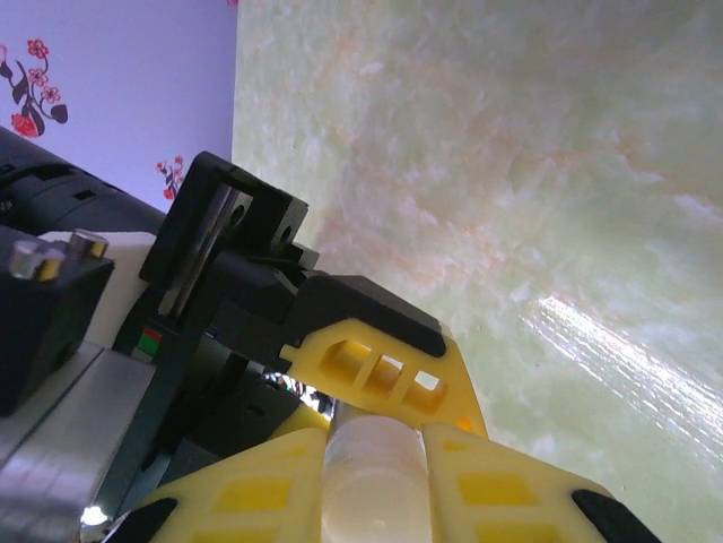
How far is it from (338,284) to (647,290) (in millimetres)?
156

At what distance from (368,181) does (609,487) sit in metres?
0.25

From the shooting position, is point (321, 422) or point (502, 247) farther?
point (502, 247)

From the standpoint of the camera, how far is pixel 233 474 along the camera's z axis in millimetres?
71

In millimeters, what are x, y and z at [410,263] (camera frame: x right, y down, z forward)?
(33, -7, 320)

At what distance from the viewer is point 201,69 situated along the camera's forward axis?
621 millimetres

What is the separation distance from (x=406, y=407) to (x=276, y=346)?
0.117 feet

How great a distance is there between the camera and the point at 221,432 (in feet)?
0.38

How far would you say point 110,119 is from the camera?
1.937 feet

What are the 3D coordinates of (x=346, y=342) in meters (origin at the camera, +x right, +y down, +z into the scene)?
(-0.005, 0.018, 0.111)

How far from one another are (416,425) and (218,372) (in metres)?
0.06

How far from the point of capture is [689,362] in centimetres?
18.0

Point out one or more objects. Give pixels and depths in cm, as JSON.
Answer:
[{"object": "white stick", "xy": [373, 470], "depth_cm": 8.4}]

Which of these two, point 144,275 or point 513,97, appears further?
point 513,97

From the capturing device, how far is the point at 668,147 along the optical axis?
0.577 ft

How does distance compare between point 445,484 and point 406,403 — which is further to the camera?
point 406,403

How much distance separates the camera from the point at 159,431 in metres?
0.10

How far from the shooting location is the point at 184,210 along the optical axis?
103 mm
